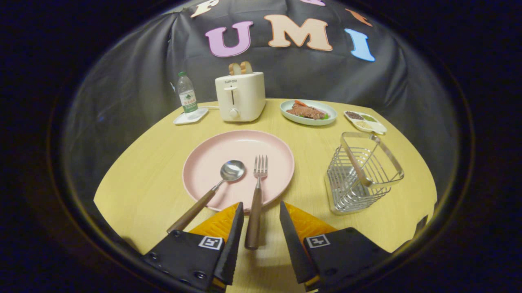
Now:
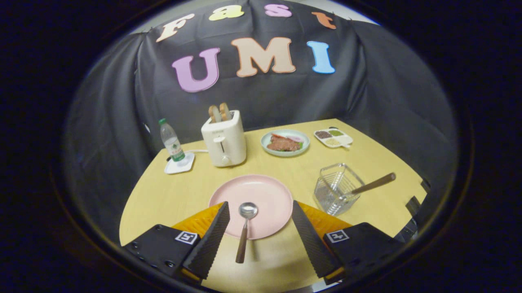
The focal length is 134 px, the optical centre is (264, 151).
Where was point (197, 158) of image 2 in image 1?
[210, 114]
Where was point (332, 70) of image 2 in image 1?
[372, 59]
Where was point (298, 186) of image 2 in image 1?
[309, 159]
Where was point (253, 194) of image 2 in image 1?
[248, 153]
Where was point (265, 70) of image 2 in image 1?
[299, 44]
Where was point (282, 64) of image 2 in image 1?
[318, 41]
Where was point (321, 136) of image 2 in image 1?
[352, 117]
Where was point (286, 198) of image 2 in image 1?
[286, 164]
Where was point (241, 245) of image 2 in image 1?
[193, 207]
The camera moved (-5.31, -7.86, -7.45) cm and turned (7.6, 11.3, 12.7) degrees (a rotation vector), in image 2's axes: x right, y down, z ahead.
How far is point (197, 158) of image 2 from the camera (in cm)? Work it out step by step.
Match in image 1: (210, 114)
Lens distortion: too large to triangulate
Depth ≈ 53.2 cm
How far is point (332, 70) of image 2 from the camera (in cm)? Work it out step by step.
Match in image 1: (372, 59)
Lens distortion: too large to triangulate
Depth ≈ 64.5 cm
